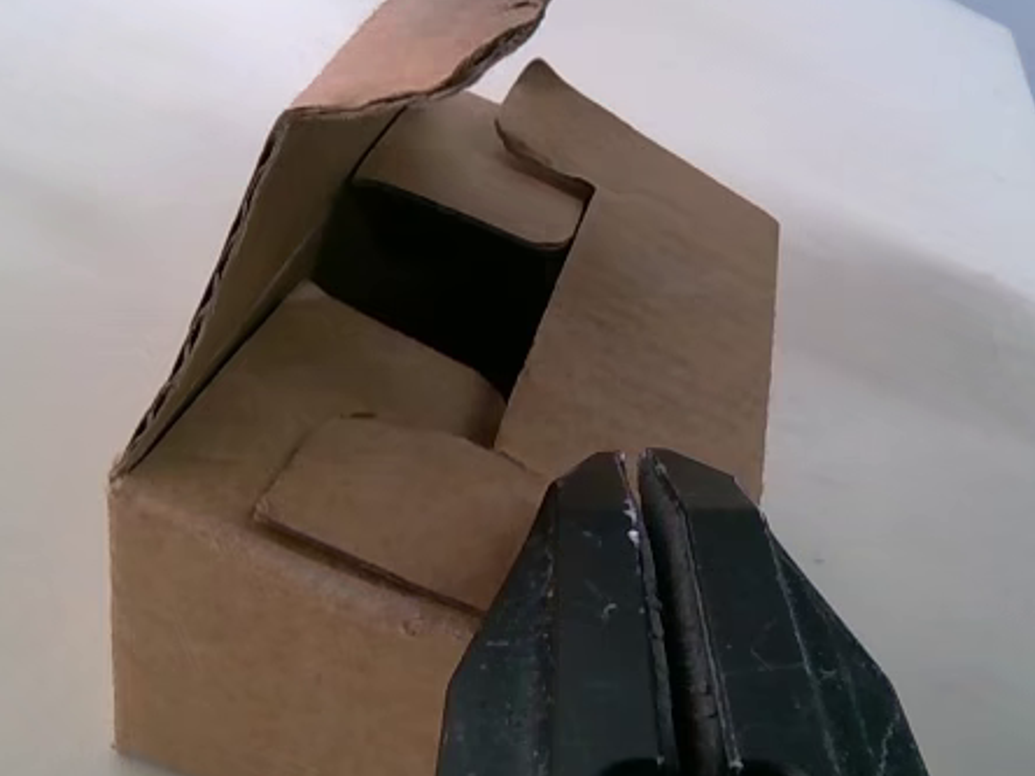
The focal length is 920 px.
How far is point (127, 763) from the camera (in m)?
0.126
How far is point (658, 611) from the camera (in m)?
0.067
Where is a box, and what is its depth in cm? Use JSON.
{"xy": [329, 469], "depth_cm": 9.7}
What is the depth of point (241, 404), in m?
0.100
